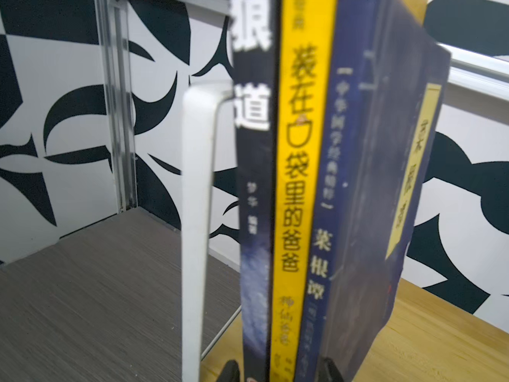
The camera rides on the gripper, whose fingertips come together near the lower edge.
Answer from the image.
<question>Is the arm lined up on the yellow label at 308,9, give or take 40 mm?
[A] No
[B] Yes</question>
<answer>[A] No</answer>
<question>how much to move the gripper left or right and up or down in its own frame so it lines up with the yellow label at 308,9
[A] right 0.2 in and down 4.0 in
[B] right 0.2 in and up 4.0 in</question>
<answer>[B] right 0.2 in and up 4.0 in</answer>
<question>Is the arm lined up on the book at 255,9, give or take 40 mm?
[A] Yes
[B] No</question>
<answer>[B] No</answer>
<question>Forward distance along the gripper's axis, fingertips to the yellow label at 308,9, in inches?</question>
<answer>0.3 in.</answer>
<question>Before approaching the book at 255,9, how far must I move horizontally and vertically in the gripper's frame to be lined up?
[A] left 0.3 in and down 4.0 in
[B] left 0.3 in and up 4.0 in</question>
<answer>[B] left 0.3 in and up 4.0 in</answer>
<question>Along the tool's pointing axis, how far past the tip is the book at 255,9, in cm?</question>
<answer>1.0 cm.</answer>
